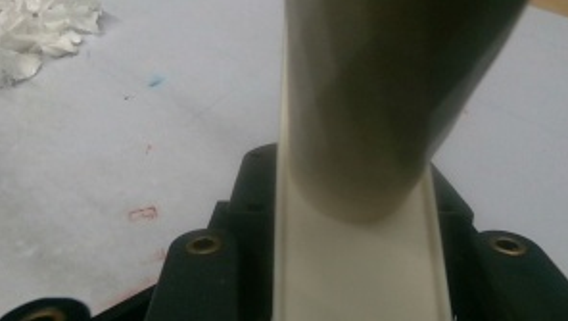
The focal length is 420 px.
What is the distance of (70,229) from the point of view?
0.212 metres

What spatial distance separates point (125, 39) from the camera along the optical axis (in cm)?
31.7

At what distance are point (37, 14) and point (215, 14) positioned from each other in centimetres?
13.2

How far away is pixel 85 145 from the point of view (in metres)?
0.248

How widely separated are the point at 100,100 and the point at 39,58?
0.069 m

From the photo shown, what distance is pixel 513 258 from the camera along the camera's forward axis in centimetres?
6.8

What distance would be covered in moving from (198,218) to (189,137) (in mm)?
59

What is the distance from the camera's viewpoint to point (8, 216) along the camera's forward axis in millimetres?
216

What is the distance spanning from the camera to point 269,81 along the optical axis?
28.9 cm

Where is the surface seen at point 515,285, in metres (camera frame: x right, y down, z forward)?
(0.035, 0.019, 0.062)

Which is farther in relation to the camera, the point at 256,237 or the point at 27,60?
the point at 27,60

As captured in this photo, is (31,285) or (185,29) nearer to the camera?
(31,285)

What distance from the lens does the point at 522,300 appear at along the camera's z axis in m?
0.059

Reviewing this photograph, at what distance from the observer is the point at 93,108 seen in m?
0.268

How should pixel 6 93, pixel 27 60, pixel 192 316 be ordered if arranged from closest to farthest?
pixel 192 316 < pixel 6 93 < pixel 27 60

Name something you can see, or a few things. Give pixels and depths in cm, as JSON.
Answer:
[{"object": "brush handle", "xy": [354, 302], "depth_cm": 6.8}]

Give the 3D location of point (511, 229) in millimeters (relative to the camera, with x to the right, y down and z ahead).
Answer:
(120, 37, 215)

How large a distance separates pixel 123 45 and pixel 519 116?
11.11 inches
